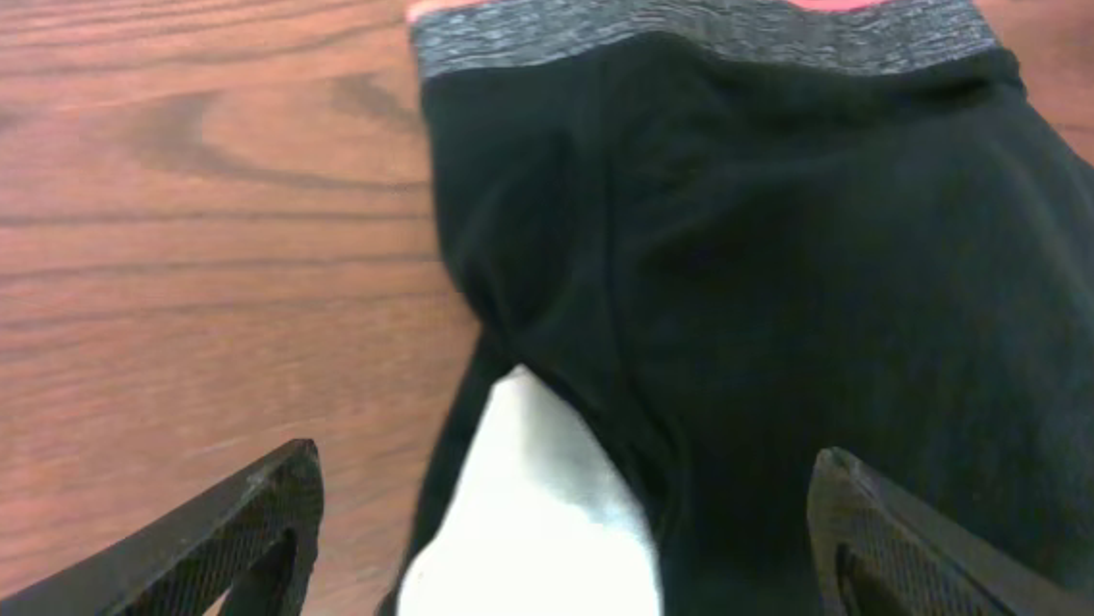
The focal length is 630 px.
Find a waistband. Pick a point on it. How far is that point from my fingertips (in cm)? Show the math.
Where the fingertips would meet: pixel (565, 496), depth ~ 9.5 cm
Waistband: pixel (890, 29), depth ~ 24.1 cm
Ahead = object depth - fingertip depth = 24.1 - 9.5 = 14.6 cm
Right of the fingertips ~ 12.6 cm
Down from the fingertips ~ -12.7 cm
Distance = sqrt(ahead**2 + right**2 + down**2) = sqrt(14.6**2 + 12.6**2 + (-12.7)**2) = 23.1 cm
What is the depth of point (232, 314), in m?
0.22
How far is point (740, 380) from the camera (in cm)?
17.5
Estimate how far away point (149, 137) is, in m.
0.24
